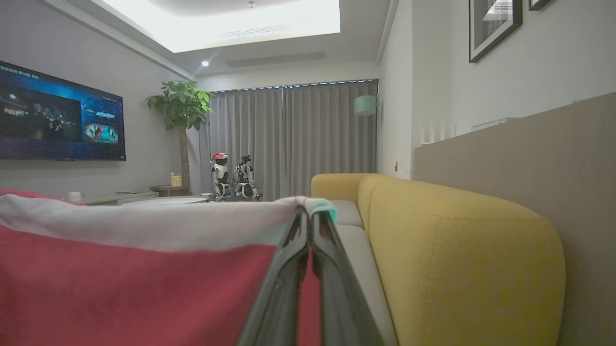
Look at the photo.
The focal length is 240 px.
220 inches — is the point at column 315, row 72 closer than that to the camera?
Yes
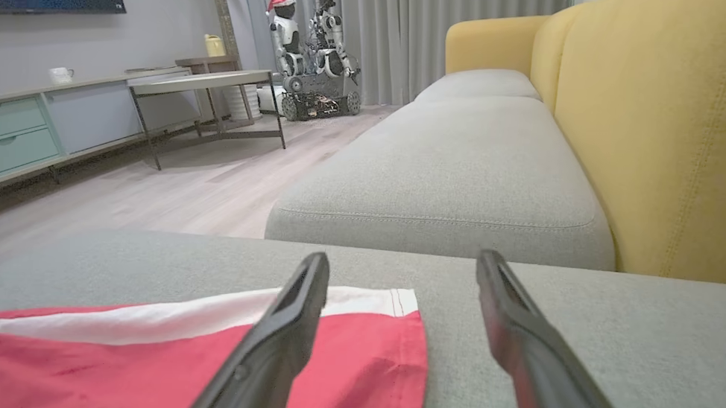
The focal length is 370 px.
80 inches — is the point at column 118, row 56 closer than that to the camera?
No
